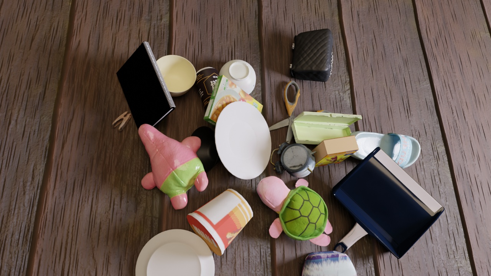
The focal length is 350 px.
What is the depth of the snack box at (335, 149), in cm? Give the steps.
Opposite edges: (313, 154), (358, 146)
Actual span ≈ 12.3 cm
Apparent span = √((358 - 313)² + (154 - 146)²) = 46 px
Distance from the camera = focal length × actual span / apparent span = 350 × 12.3 / 46 = 93.6 cm
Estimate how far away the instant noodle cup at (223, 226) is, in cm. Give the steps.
Opposite edges: (200, 237), (243, 197)
Actual span ≈ 14.5 cm
Apparent span = √((243 - 200)² + (237 - 197)²) = 59 px
Distance from the camera = focal length × actual span / apparent span = 350 × 14.5 / 59 = 86.0 cm
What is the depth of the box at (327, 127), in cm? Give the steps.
Opposite edges: (295, 142), (361, 116)
Actual span ≈ 19.9 cm
Apparent span = √((361 - 295)² + (142 - 116)²) = 71 px
Distance from the camera = focal length × actual span / apparent span = 350 × 19.9 / 71 = 98.1 cm
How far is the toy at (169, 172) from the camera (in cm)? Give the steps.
Opposite edges: (143, 124), (183, 208)
Actual span ≈ 23.7 cm
Apparent span = √((183 - 143)² + (208 - 124)²) = 93 px
Distance from the camera = focal length × actual span / apparent span = 350 × 23.7 / 93 = 89.2 cm
